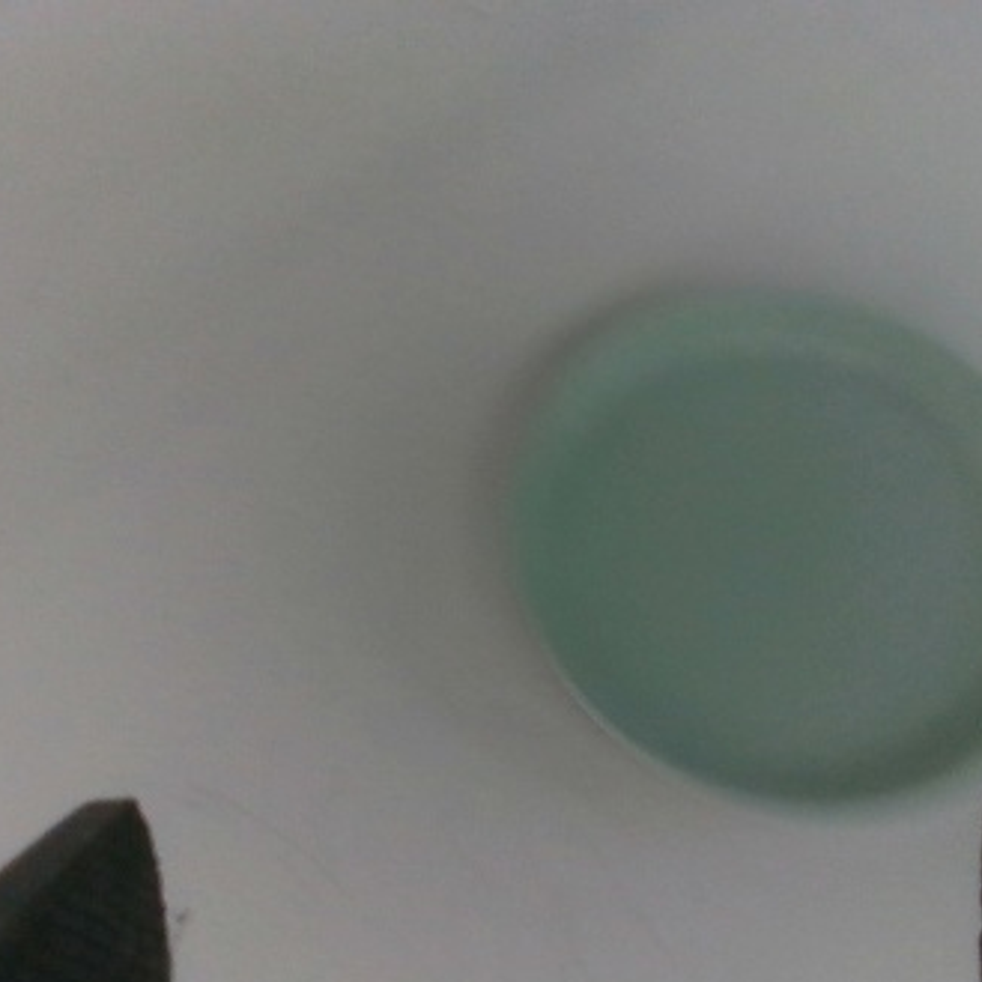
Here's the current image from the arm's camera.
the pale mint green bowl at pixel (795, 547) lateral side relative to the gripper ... right
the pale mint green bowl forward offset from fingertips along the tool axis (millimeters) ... 329
